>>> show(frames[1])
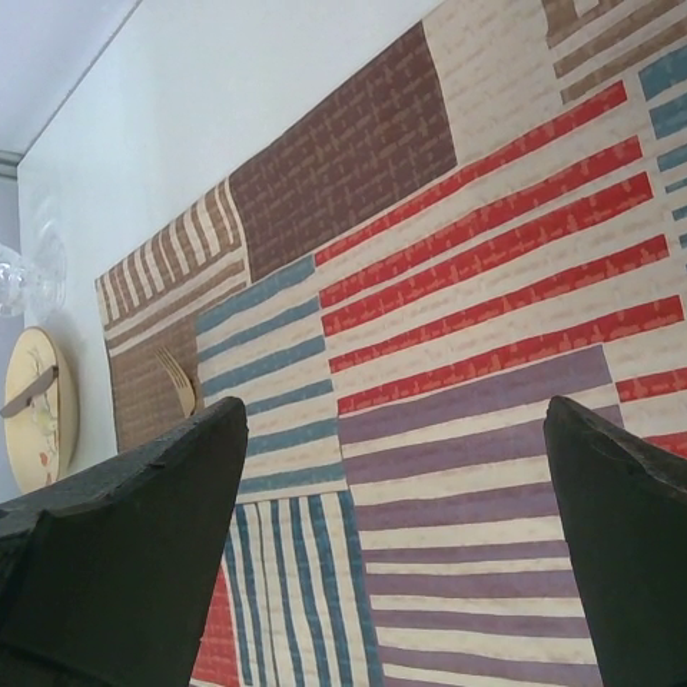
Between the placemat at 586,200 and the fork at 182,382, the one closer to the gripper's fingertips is the placemat.
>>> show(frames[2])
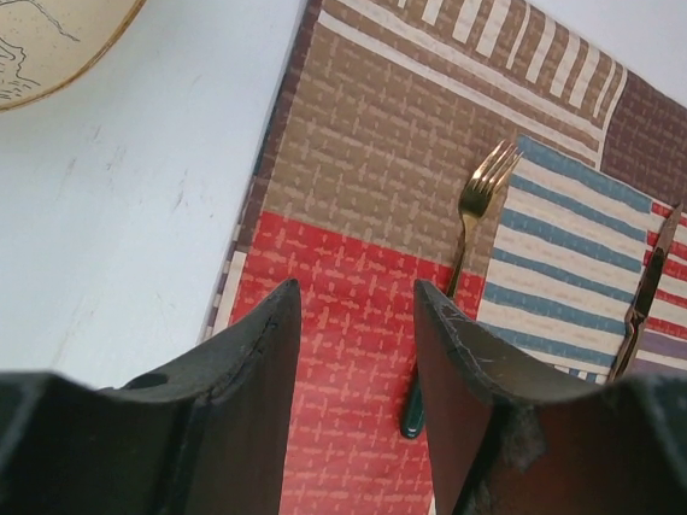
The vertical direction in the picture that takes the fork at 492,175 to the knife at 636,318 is down.
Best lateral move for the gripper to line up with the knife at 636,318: right.
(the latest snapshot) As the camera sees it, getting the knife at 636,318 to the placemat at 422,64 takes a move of 7.2 inches left, 6.8 inches up and 3.2 inches back.
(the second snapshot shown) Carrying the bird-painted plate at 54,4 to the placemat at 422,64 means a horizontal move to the right in the frame.
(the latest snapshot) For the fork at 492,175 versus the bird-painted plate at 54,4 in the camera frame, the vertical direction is down.
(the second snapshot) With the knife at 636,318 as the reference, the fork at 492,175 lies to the left in the picture.
